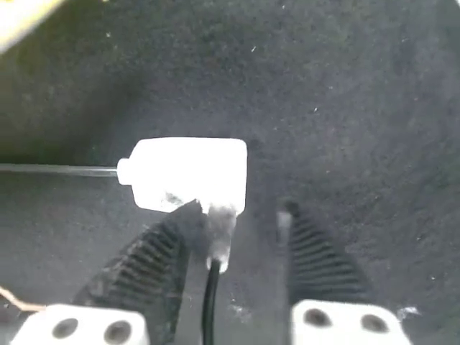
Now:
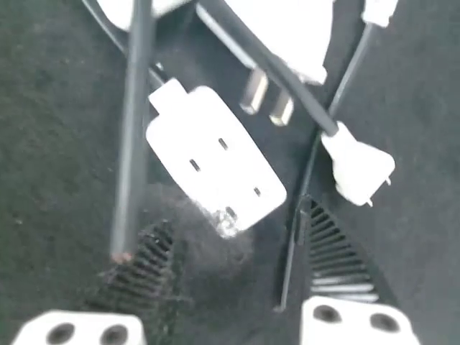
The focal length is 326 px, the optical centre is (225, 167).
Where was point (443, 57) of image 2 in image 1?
out of view
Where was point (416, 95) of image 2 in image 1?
out of view
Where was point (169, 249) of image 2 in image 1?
on the gripper
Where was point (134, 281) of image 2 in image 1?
on the gripper
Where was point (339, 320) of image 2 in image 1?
on the gripper
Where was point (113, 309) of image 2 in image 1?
on the gripper
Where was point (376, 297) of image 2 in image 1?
on the gripper
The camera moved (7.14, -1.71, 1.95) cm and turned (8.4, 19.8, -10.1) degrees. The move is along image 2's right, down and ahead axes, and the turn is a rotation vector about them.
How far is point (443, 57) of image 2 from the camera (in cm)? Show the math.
In image 1: out of view, so can't triangulate
Depth by eye ≈ 14.1 cm
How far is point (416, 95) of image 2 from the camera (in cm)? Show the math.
In image 1: out of view, so can't triangulate
Depth by eye ≈ 14.4 cm
